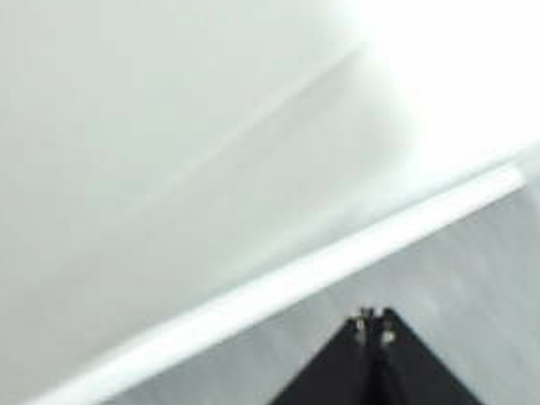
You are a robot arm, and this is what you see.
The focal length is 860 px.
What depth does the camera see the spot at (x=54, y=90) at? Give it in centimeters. ~15.3 centimeters
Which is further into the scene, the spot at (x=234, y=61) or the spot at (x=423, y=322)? the spot at (x=423, y=322)
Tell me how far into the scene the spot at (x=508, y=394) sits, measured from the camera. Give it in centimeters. ~38.9 centimeters
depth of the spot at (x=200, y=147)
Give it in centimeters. ~14.5 centimeters
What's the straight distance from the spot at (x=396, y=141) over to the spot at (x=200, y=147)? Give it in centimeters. ~3.3 centimeters
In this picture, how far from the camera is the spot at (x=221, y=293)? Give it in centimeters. ~15.4 centimeters
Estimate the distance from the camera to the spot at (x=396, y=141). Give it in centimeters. ~13.4 centimeters
